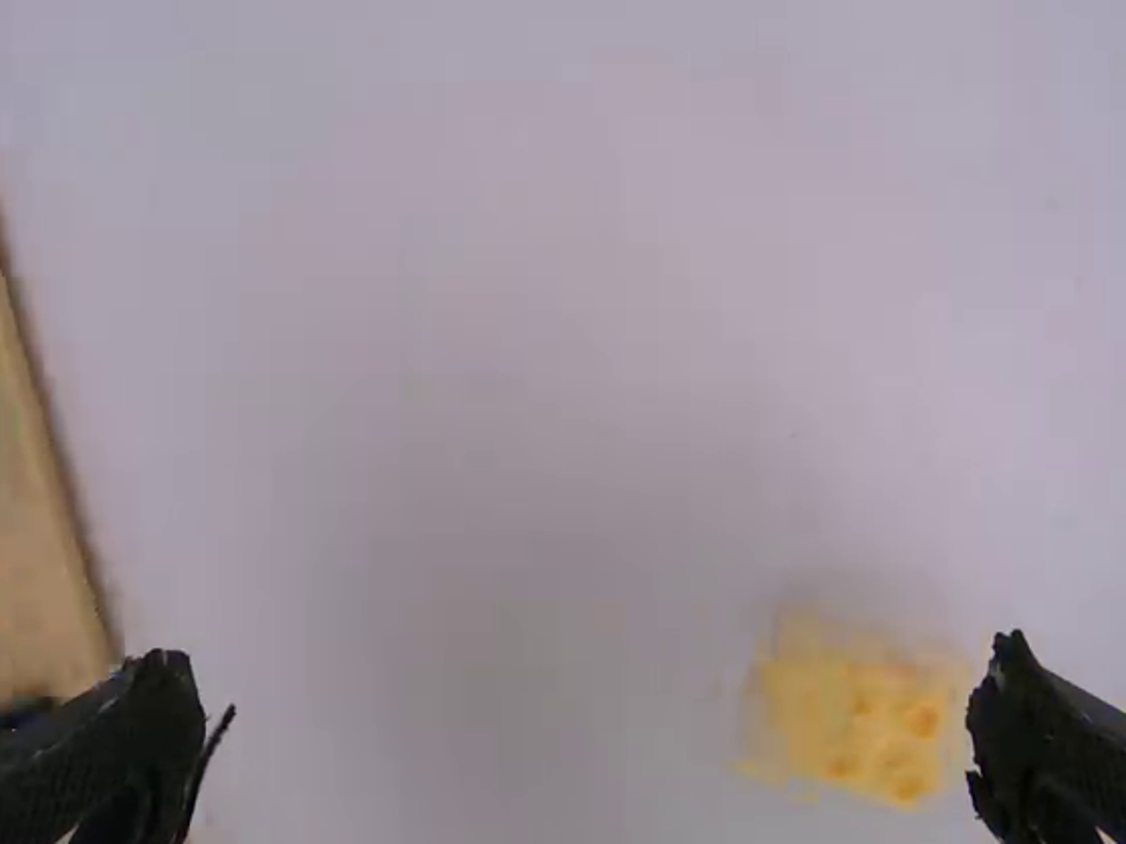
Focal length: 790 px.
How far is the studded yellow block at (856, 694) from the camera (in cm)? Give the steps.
True span ≈ 4.3 cm
Opposite edges: (846, 790), (864, 626)
Apparent span = √((864 - 846)² + (790 - 626)²) = 165 px
Distance = focal length × true span / apparent span = 790 × 4.3 / 165 = 20.6 cm
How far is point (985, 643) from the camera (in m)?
0.21
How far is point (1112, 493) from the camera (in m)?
0.20
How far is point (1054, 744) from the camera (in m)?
0.08
